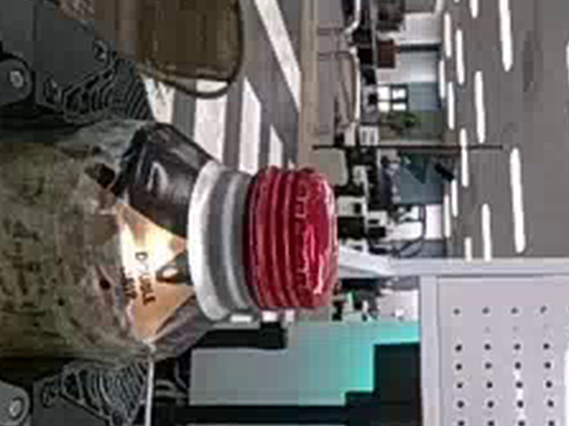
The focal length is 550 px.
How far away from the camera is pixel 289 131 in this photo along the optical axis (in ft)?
21.316

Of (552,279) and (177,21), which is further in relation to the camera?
(177,21)

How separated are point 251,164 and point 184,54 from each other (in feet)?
9.263

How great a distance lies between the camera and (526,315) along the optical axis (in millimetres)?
454

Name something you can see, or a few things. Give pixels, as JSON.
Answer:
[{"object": "white collar", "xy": [220, 243]}]

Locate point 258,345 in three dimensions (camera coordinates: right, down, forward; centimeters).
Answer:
(-7.2, 39.7, 165.1)

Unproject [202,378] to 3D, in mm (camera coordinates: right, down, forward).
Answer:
(-309, 640, 2146)

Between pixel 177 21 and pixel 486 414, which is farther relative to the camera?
pixel 177 21

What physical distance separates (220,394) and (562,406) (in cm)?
181.4

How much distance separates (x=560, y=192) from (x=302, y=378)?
139.24 inches

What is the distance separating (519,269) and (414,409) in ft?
3.008

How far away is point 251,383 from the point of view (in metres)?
2.085

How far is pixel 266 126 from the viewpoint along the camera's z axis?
17.519 ft

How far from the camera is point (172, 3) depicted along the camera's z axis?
1.858m

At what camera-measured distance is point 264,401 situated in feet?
6.716

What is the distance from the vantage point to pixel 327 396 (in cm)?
199.7

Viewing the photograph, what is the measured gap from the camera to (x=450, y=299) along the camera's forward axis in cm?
47.1
